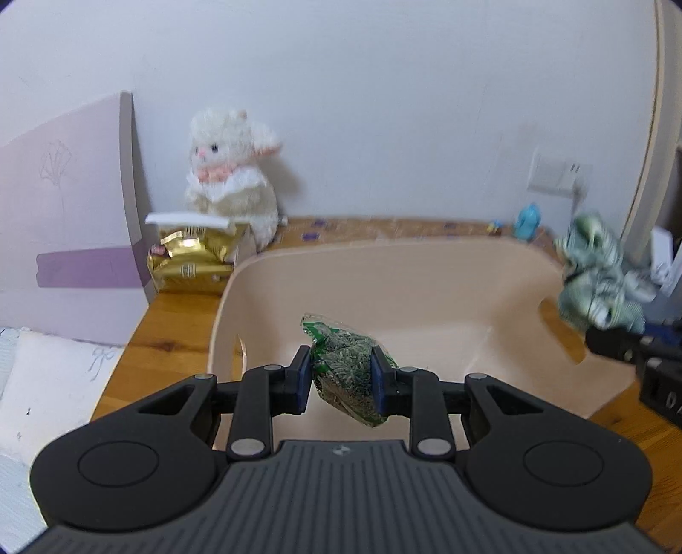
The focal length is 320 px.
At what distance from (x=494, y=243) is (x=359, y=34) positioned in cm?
40.5

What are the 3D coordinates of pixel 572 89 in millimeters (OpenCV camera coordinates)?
(475, -390, 438)

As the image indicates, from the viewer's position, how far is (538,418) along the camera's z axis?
0.06 meters

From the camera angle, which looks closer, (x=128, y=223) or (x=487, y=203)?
(x=128, y=223)

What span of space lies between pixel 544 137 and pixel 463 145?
195mm

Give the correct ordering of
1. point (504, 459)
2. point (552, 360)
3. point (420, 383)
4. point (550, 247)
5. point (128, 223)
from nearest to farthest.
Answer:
point (504, 459)
point (420, 383)
point (552, 360)
point (128, 223)
point (550, 247)

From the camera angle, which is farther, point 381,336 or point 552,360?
point 381,336

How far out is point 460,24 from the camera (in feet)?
1.29

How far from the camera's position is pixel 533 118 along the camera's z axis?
487 millimetres

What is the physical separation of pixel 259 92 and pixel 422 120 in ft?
0.95

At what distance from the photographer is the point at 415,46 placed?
42.4 centimetres

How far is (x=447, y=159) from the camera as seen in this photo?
54.5 cm

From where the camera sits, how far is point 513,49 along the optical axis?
1.342 feet

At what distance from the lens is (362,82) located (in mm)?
464

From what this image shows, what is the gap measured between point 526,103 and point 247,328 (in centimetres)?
61.7

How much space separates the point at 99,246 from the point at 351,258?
546mm

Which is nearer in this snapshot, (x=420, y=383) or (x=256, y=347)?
(x=420, y=383)

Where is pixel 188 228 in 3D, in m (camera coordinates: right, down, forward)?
(-0.213, -0.069, 0.402)

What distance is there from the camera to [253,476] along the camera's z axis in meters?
0.05

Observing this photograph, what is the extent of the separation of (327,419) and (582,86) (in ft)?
2.49

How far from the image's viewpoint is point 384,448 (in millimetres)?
60

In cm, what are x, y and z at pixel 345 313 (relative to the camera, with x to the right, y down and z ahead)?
(0.4, 3.6, 32.0)

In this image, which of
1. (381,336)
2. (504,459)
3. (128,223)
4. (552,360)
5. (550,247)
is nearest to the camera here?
(504,459)
